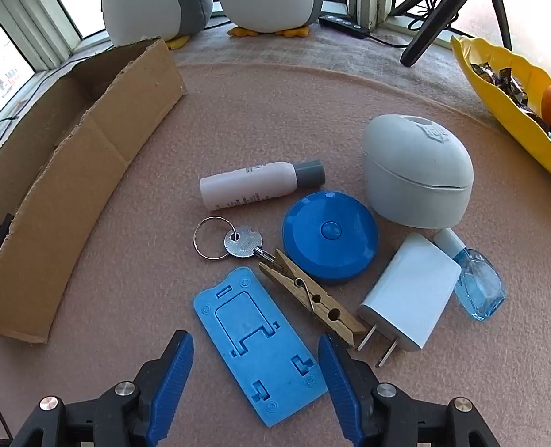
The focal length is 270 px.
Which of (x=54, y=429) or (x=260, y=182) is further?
(x=260, y=182)

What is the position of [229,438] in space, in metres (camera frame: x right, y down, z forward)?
(-0.021, 0.104, 0.101)

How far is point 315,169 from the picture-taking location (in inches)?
6.01

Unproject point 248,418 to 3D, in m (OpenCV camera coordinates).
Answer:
(-0.011, 0.093, 0.106)

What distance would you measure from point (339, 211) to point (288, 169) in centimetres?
3.7

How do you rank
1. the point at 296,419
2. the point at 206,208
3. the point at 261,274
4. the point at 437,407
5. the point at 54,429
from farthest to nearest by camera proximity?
the point at 206,208
the point at 261,274
the point at 296,419
the point at 437,407
the point at 54,429

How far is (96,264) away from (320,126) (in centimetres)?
18.5

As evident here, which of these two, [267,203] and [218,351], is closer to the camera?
[218,351]

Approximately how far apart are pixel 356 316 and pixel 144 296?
118mm

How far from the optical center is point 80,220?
15.1cm

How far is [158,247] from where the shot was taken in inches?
6.13

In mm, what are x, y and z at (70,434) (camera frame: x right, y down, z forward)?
(-60, 59, 44)

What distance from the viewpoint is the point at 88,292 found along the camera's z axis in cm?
14.6

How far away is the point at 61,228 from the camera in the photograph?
135mm

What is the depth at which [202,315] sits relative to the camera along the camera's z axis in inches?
5.09

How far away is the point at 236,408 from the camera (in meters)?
0.109

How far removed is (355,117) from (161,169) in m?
0.149

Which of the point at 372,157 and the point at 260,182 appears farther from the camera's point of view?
the point at 260,182

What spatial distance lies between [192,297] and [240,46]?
29.3 centimetres

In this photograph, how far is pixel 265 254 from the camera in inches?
5.64

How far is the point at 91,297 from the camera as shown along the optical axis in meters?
0.144

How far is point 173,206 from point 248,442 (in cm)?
14.6

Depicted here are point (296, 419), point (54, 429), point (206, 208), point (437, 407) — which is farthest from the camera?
point (206, 208)
